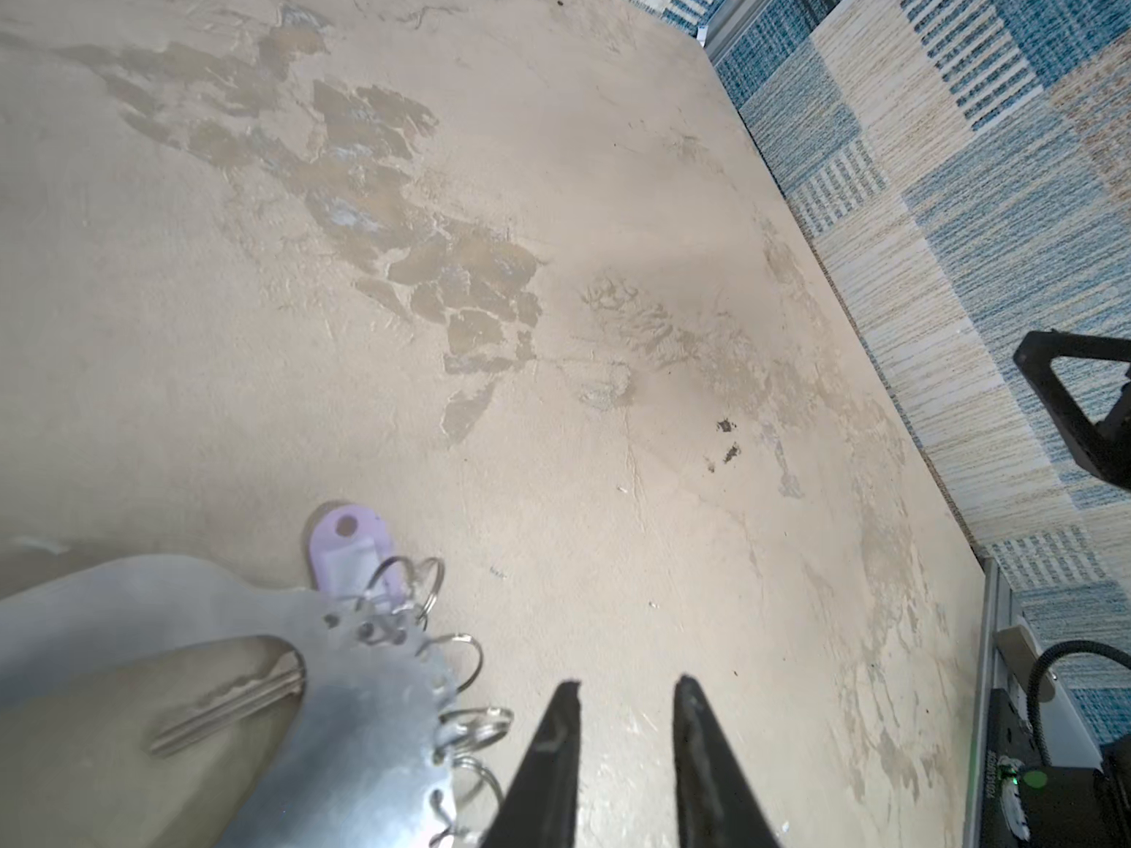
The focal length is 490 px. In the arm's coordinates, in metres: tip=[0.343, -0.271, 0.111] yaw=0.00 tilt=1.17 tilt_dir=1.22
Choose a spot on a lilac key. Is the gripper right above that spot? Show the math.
Lilac key: pixel (345, 548)
Going straight down, the gripper lands at: (446, 723)
Error right in the image ≈ -0.042 m
Error up in the image ≈ 0.043 m
Image right, in the arm's axes = (cos(yaw), sin(yaw)) = (cos(0.00), sin(0.00)) = (1.000, 0.000)
Image up, in the arm's axes = (-sin(yaw), cos(yaw)) = (0.000, 1.000)
Move = error right * image right + error up * image up = -0.042 * (1.000, 0.000) + 0.043 * (0.000, 1.000) = (-0.042, 0.043) m
New position = tip + move = (0.343, -0.271) + (-0.042, 0.043) = (0.301, -0.228) m
Length of the move = sqrt((-0.042)^2 + 0.043^2) = 0.060 m
Lined up (within 0.02 m)? 0.060 >= 0.02, so no
